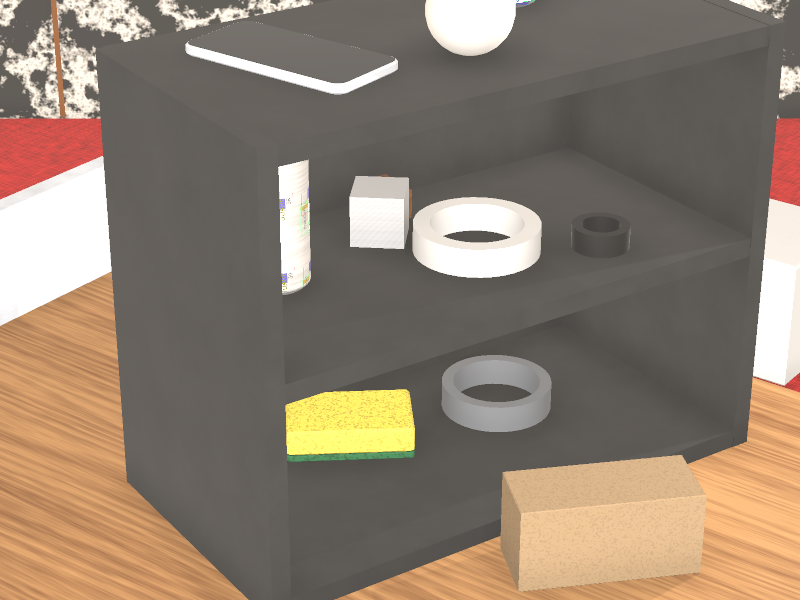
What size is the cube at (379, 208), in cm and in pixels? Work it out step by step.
Real size ≈ 5.8 cm
Edges: (379, 177), (379, 247)
Size in the image = 247 - 177 = 70 px
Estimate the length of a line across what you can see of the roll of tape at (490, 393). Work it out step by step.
Real size ≈ 9.3 cm
Edges: (442, 393), (550, 393)
Size in the image = 550 - 442 = 108 px
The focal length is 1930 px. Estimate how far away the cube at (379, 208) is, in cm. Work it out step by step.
Distance from the camera = focal length · real size / size in the image = 1930 · 5.8 / 70 = 159.9 cm
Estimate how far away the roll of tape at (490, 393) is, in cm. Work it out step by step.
Distance from the camera = focal length · real size / size in the image = 1930 · 9.3 / 108 = 166.2 cm
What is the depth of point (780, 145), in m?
4.010
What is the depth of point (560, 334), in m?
1.816
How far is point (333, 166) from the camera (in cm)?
161.0
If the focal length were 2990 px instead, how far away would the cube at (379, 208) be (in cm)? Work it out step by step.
Distance from the camera = focal length · real size / size in the image = 2990 · 5.8 / 70 = 247.7 cm
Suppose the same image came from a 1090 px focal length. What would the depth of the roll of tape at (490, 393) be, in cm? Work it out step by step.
Distance from the camera = focal length · real size / size in the image = 1090 · 9.3 / 108 = 93.9 cm
